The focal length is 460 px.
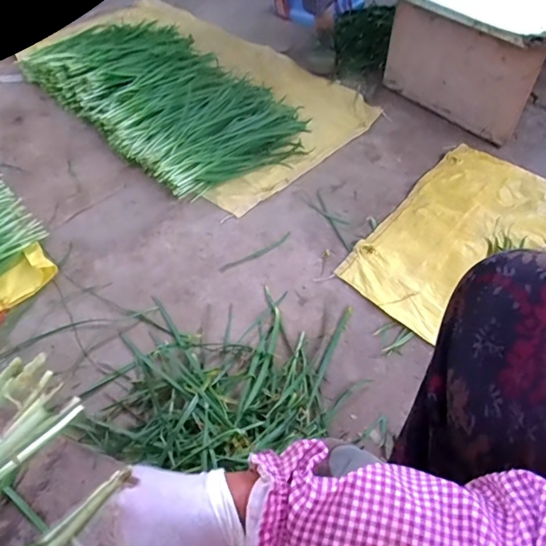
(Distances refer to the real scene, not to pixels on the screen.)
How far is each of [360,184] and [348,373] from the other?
467mm

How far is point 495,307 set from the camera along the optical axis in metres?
0.350

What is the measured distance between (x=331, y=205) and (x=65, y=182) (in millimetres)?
599

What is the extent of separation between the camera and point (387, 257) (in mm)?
918

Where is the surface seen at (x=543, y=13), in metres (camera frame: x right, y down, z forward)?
(0.546, -0.522, 0.929)

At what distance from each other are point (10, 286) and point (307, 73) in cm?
91.8

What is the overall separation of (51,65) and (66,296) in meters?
0.670

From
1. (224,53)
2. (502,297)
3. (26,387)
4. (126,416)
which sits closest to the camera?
(26,387)

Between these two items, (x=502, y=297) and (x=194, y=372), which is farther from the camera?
(x=194, y=372)

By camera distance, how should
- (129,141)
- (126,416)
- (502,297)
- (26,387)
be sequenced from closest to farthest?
(26,387) < (502,297) < (126,416) < (129,141)

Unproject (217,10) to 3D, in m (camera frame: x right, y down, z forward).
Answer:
(-0.194, -0.920, 1.614)

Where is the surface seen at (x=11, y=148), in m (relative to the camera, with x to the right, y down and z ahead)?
(-0.619, -0.295, 1.092)

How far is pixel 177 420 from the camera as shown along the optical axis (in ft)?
2.261

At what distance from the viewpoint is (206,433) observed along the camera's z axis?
66.8 centimetres

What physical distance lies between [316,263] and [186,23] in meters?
0.960

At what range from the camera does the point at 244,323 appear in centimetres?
82.3

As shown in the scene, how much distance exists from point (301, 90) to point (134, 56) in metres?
0.436

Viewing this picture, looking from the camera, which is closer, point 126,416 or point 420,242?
point 126,416

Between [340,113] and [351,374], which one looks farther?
[340,113]

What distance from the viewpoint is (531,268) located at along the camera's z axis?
0.346 m

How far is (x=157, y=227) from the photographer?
0.961 m

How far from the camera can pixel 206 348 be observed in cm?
79.1

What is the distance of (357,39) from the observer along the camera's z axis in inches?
51.63
